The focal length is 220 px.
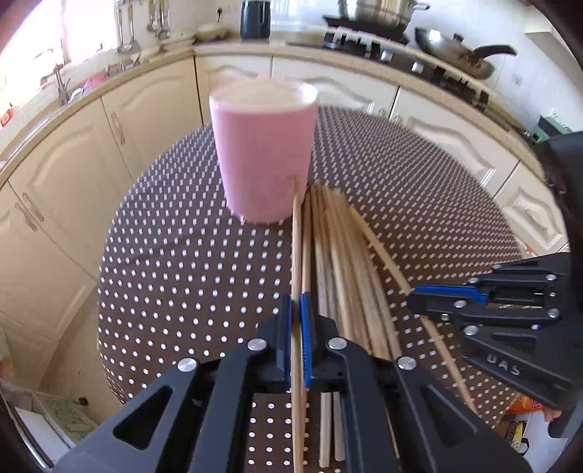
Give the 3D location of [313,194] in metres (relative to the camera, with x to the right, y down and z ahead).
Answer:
(0.020, -0.047, 0.213)

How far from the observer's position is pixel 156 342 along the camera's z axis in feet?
0.450

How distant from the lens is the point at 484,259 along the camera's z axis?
0.202 meters

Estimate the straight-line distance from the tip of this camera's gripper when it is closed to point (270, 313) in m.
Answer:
0.036

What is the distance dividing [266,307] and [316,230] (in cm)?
7.6

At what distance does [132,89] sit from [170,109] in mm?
215

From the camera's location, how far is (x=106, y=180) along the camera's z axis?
1.937 ft

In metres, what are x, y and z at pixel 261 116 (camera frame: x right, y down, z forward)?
(-0.019, -0.076, 0.119)

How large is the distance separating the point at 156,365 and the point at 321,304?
135mm

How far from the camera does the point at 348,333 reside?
132mm

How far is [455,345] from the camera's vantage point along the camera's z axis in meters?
0.145

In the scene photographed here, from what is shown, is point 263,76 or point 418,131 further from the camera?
point 263,76

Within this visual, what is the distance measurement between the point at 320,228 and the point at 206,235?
0.103m

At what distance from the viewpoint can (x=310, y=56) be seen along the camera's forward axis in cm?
46.4

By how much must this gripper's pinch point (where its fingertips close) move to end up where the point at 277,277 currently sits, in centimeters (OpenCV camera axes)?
(-1.2, -0.7, 4.4)

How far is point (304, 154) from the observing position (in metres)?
0.162

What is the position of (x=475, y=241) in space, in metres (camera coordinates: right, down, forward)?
(0.235, -0.002, 0.217)

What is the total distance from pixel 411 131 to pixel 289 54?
432 mm

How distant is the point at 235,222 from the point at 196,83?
2.986ft

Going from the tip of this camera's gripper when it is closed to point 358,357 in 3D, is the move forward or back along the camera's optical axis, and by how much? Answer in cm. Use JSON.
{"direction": "back", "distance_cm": 6.0}

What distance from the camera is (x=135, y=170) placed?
0.700 m

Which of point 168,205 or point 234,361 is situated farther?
point 168,205

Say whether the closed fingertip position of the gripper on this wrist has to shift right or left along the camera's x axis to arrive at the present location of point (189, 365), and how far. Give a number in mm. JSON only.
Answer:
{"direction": "left", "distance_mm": 35}

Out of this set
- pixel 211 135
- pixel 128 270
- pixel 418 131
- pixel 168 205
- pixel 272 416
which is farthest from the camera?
pixel 418 131

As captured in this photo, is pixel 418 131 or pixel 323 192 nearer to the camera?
pixel 323 192

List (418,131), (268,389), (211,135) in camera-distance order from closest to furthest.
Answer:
(268,389) < (211,135) < (418,131)

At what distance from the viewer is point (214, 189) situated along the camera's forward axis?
0.227 m
